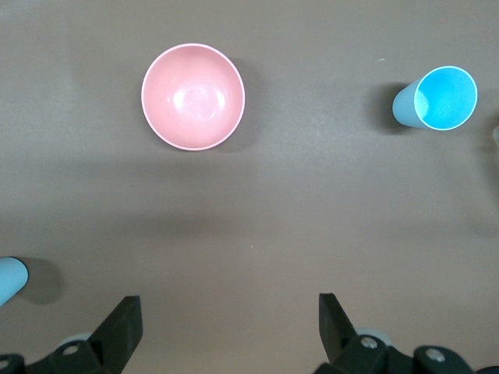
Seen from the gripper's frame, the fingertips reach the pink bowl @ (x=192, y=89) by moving 6.9 centimeters left, 16.9 centimeters up and 28.5 centimeters forward.
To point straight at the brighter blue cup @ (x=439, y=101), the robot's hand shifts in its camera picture up.
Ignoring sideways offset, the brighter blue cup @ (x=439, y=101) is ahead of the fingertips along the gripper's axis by 27.1 centimeters.
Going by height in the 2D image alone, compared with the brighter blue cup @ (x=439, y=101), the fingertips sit lower.
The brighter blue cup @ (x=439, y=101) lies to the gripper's right.
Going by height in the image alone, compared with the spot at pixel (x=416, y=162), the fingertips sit lower.
